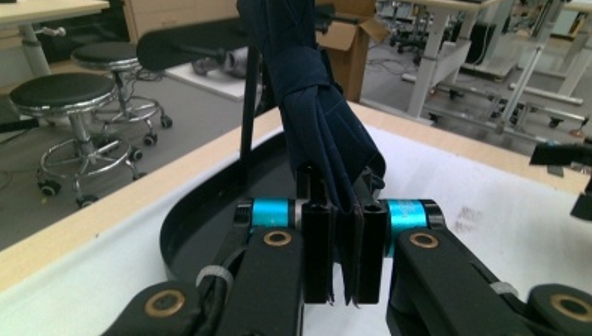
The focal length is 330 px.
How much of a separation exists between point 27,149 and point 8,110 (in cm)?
42.5

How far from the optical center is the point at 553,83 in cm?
289.9

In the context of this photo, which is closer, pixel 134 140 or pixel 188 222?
pixel 188 222

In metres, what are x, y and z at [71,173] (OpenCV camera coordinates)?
(-0.970, 0.023, 1.401)

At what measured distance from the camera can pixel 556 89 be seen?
108.06 inches

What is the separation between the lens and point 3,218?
1.201 meters

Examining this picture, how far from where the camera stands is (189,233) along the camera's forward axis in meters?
0.319

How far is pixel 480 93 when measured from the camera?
7.661 feet

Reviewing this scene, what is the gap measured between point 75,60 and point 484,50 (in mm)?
3161

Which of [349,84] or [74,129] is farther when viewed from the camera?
[349,84]

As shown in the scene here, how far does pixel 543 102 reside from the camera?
8.177 ft

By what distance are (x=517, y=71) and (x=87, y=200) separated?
141.16 inches

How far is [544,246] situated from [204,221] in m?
0.357

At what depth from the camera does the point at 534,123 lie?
2154 mm

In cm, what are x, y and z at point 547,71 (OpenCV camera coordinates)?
(247.9, -95.1, 317.2)

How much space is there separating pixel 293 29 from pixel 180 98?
2257 mm

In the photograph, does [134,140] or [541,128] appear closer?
[134,140]

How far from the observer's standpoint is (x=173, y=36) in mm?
196

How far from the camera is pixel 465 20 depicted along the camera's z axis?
2.351 m

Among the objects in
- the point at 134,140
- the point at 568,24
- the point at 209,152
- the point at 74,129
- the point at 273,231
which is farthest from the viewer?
the point at 568,24

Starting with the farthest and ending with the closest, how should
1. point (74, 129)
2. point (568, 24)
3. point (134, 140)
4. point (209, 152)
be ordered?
1. point (568, 24)
2. point (134, 140)
3. point (74, 129)
4. point (209, 152)

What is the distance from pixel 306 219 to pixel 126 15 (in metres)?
2.837

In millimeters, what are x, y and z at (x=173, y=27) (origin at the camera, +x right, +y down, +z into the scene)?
(-73, -83, 194)
